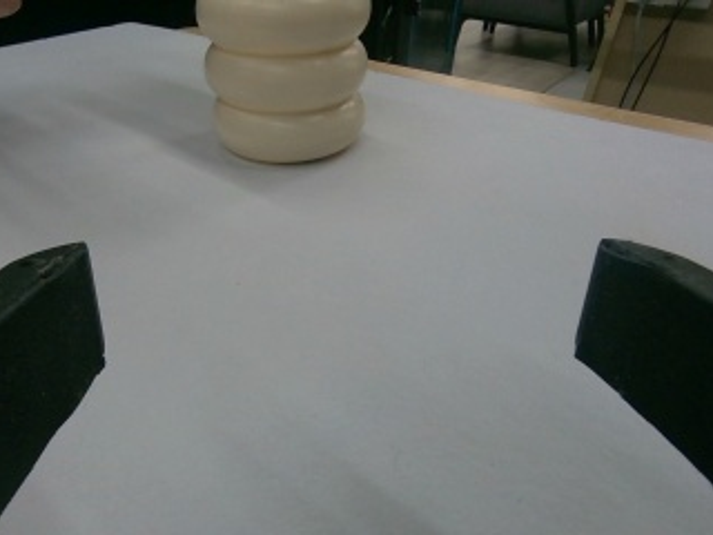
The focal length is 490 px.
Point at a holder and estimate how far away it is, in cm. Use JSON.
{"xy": [284, 94], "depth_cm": 28.6}
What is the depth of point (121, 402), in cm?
16.8
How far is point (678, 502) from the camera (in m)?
0.14
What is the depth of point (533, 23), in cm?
291.4
